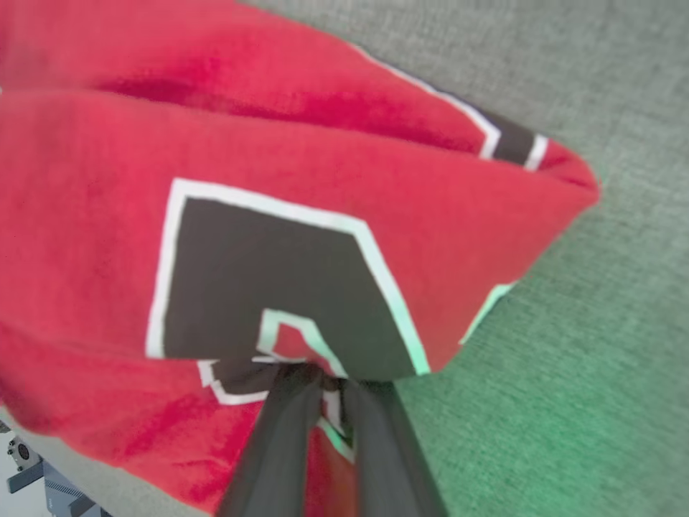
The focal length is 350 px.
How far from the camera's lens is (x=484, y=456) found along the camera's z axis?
0.097m

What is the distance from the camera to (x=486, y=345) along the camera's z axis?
0.300 feet

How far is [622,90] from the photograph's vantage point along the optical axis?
79mm

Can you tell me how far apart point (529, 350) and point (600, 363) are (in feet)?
0.051

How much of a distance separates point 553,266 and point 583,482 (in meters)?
0.056

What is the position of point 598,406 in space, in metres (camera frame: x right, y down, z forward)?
(0.061, 0.036, 0.088)

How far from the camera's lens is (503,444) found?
0.310ft

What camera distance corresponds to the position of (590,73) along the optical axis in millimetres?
79

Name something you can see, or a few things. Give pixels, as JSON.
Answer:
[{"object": "garment", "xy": [151, 215]}]

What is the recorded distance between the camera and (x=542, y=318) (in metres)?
0.088

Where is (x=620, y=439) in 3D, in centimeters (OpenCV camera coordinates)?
(6.7, 4.4, 8.8)

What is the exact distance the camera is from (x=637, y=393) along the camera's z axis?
0.085 metres

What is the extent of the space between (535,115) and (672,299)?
0.051 metres

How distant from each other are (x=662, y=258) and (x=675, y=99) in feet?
0.112

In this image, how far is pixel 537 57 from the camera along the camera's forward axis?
8.1cm

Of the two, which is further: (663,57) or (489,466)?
(489,466)
